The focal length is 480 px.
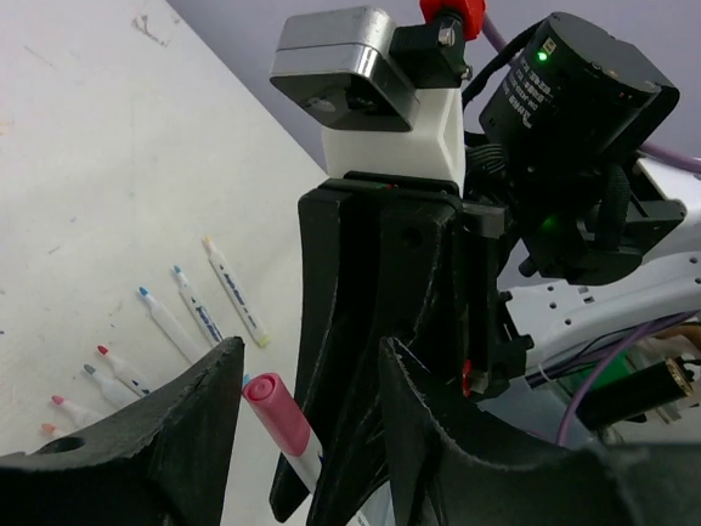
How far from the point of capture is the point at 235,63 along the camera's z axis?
678 millimetres

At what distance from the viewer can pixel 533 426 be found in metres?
0.663

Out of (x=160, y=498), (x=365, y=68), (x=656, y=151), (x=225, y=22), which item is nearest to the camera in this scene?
(x=160, y=498)

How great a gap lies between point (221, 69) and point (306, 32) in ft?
1.743

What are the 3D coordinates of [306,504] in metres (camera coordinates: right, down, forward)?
(-0.033, 0.184, 0.357)

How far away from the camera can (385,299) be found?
16.4cm

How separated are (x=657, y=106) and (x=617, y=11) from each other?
0.450 m

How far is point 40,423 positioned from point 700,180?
0.424 meters

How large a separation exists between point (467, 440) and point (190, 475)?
51 mm

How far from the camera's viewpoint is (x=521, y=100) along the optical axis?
19.9cm

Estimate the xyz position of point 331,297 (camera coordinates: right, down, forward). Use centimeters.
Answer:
(-0.7, 1.3, 17.7)

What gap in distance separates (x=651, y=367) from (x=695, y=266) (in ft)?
1.594

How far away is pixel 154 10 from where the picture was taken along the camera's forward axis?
0.585m

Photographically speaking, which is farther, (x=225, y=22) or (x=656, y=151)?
(x=225, y=22)

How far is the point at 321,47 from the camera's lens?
5.65 inches

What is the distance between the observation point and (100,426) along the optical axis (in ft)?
0.262

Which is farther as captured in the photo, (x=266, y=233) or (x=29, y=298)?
(x=266, y=233)

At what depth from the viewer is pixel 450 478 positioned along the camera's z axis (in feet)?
0.208

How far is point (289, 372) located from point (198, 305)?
101mm

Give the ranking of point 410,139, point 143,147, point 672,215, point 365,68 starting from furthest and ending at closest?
point 143,147
point 672,215
point 410,139
point 365,68

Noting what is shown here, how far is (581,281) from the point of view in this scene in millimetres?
260

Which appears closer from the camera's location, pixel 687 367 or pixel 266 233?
pixel 266 233

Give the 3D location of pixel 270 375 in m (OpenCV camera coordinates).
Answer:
(-0.024, 0.034, 0.142)
